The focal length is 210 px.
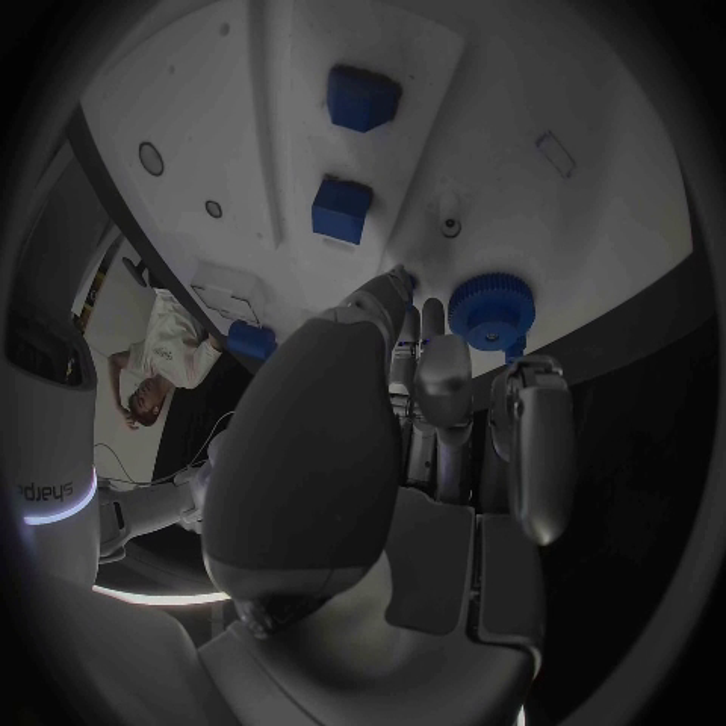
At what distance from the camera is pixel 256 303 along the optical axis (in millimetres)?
168

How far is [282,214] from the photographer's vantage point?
0.336 ft

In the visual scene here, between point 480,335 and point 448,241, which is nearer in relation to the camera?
point 448,241

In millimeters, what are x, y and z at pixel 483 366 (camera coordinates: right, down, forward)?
(133, 2, 210)

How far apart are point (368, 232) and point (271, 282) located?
0.347ft

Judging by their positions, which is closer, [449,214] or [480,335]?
[449,214]

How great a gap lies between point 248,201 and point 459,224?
106 millimetres

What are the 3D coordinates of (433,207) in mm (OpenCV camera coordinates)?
(33, -61, 85)

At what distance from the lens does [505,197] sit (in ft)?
0.222

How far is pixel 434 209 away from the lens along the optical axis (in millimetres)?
86

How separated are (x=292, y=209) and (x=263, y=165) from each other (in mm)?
29

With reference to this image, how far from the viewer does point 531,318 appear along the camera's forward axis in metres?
0.107

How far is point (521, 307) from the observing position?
0.341 feet

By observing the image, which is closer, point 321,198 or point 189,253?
point 321,198

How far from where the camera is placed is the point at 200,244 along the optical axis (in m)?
0.128

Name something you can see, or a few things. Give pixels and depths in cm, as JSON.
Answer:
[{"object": "round blue gear", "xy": [492, 310], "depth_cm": 11.0}]

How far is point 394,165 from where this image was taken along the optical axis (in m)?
0.066

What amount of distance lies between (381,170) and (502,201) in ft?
0.186
